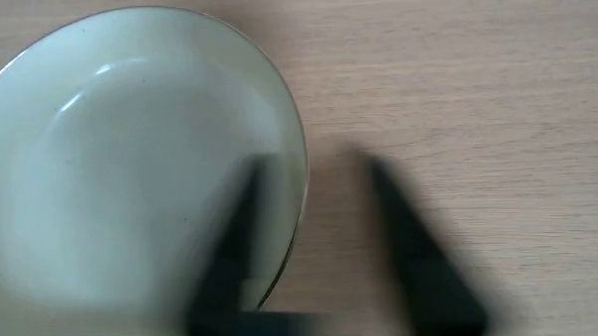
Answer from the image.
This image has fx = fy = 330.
Query: How far from the camera would you say the point at <115, 107> is?
Result: 15.1 cm.
Query: Quick one: depth of the point at <595, 30>?
Result: Around 13.9 cm.
Query: Tell me the distance from the viewpoint to the point at <11, 279>.
Result: Approximately 12.8 cm.
Query: I'm wondering how far the point at <373, 85> is from the point at <24, 135>.
Result: ~15.9 cm
Query: From the camera, how far is the point at <373, 85>?
Result: The point at <373, 85> sits about 13.8 cm away.
Query: the depth at the point at <342, 7>?
Result: The camera is 15.3 cm from the point at <342, 7>.
Query: how far away is the point at <288, 64> from the camera in this shot
Result: That's 14.5 cm.
